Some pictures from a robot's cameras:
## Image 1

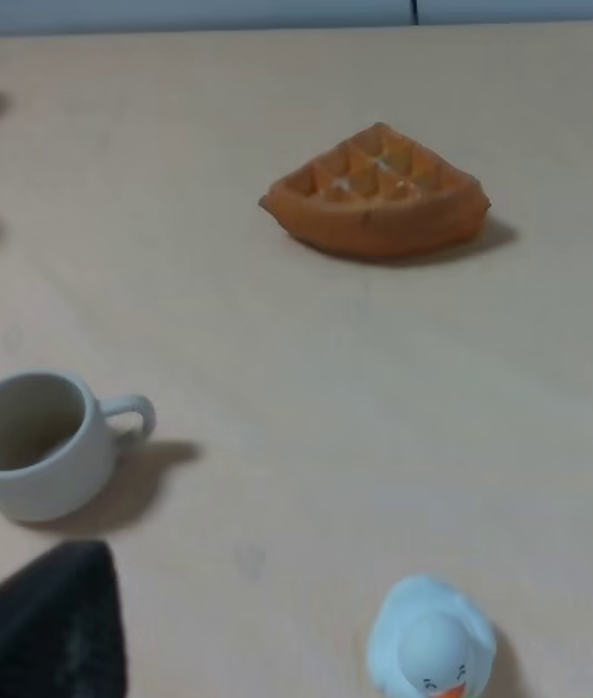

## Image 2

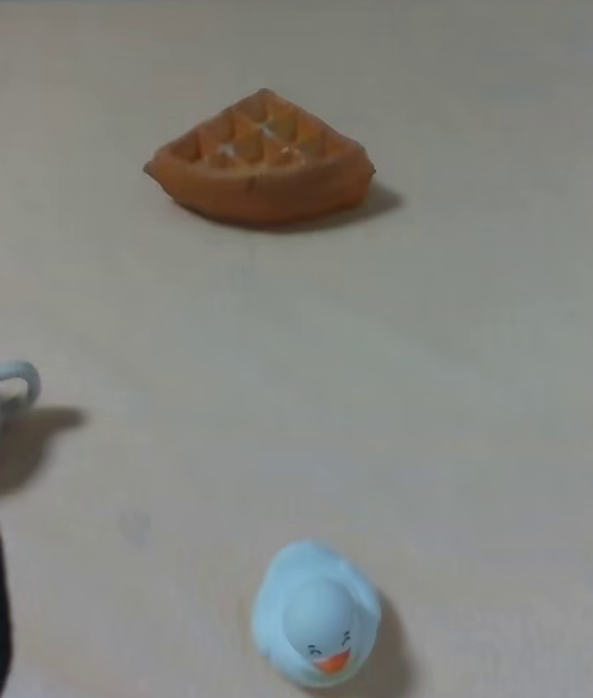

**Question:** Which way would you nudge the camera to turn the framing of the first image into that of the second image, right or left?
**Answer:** right

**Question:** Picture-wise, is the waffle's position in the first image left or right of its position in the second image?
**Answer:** right

